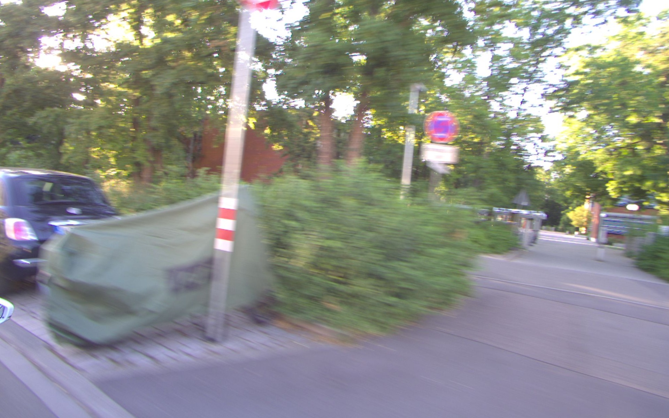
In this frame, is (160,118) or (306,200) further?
(160,118)

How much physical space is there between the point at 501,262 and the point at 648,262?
791 cm

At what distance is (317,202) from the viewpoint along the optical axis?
5.04 meters

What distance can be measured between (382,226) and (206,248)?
2.31m

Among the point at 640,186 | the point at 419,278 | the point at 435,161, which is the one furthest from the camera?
the point at 640,186

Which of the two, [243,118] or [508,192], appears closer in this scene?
[243,118]

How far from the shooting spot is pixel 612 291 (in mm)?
8254

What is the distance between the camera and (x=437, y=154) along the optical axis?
6.71 m

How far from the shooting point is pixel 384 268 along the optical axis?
423 cm

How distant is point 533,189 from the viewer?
18.5 m

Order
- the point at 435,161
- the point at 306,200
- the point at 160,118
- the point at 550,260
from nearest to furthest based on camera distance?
the point at 306,200
the point at 435,161
the point at 160,118
the point at 550,260

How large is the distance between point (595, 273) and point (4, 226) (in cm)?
1457

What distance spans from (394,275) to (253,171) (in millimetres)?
28132

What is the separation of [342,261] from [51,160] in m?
14.5

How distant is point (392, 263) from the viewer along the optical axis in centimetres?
460

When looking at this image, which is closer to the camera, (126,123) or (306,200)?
(306,200)

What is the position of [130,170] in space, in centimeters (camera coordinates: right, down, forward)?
(-716, -162, 1195)

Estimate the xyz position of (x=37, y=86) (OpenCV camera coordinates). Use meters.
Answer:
(-11.26, -4.79, 12.97)

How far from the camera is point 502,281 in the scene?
8429mm

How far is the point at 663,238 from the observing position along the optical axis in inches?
596

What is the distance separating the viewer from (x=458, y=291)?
569 centimetres

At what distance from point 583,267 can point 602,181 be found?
80.9 feet

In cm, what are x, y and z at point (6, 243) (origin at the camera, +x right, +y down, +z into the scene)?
(-371, 27, 387)
